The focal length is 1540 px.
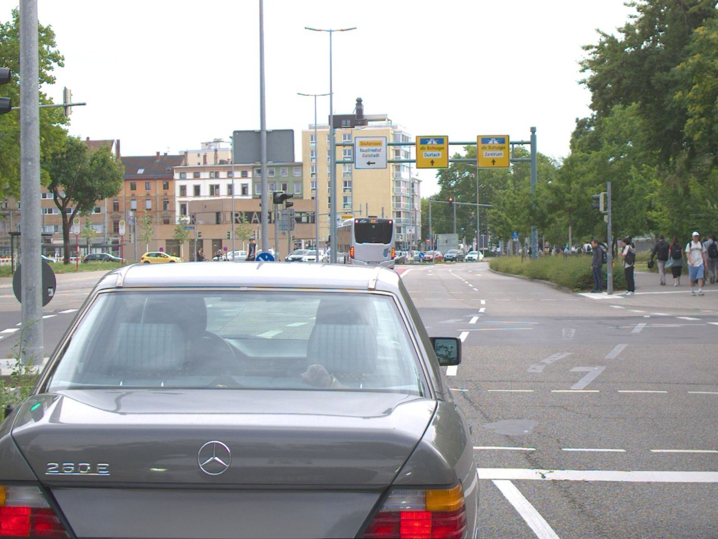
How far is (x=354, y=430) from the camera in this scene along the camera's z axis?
4562 millimetres

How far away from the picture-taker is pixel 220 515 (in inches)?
173

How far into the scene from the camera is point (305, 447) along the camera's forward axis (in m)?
4.49

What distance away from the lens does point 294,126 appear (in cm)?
4395

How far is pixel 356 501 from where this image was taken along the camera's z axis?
175 inches

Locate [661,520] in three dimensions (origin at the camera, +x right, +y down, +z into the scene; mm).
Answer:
(1716, 1415, 8765)

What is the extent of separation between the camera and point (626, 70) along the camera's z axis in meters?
68.5

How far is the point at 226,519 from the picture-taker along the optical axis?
14.6 ft

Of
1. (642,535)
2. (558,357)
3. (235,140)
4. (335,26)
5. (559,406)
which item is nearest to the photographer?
(642,535)

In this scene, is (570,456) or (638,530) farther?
(570,456)

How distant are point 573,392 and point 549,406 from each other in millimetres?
1514

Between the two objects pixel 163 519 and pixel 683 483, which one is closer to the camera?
pixel 163 519

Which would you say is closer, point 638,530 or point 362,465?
point 362,465

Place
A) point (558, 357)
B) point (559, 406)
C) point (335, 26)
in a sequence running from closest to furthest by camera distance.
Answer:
1. point (559, 406)
2. point (558, 357)
3. point (335, 26)

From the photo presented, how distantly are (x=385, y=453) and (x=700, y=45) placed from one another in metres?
61.6

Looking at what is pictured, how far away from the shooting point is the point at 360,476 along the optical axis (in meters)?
4.44

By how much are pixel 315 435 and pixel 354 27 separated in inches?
2893

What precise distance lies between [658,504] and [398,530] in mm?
5266

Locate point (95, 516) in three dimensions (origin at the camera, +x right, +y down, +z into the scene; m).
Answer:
(-0.77, 0.72, 4.48)

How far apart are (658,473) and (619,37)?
6289 centimetres

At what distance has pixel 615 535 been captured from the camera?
8255 mm

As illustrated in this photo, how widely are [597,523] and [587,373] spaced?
1009 cm

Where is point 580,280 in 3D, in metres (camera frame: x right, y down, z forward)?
(7.50, 0.36, 52.36)
